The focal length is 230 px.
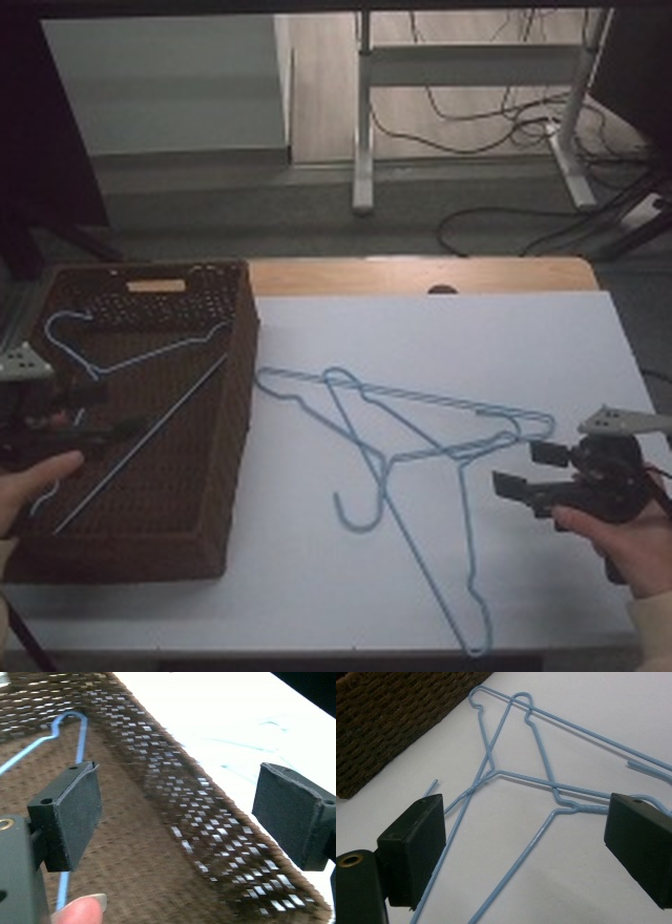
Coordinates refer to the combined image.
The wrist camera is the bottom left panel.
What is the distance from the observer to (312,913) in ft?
0.50

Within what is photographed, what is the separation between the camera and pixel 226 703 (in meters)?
0.49

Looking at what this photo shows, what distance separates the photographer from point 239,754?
0.41 m

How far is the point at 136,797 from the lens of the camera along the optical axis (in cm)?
30.1

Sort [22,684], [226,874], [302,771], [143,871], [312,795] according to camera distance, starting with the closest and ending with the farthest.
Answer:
[312,795]
[226,874]
[143,871]
[22,684]
[302,771]

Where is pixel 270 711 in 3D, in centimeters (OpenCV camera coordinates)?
(23.0, -19.5, 51.3)

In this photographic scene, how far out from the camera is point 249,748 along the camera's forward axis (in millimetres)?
422

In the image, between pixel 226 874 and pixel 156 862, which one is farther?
pixel 156 862

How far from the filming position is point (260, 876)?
188 millimetres

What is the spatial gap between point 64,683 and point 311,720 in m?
0.52

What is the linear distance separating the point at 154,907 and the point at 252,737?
35.9 cm

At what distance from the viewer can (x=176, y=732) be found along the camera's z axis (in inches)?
15.75

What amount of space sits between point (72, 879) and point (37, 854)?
183mm

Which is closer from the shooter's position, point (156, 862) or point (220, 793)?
point (220, 793)

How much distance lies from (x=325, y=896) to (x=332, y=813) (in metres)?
0.29

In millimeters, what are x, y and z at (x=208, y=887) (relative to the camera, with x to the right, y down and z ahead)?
(45, 101, 256)

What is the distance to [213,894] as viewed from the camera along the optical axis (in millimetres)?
252
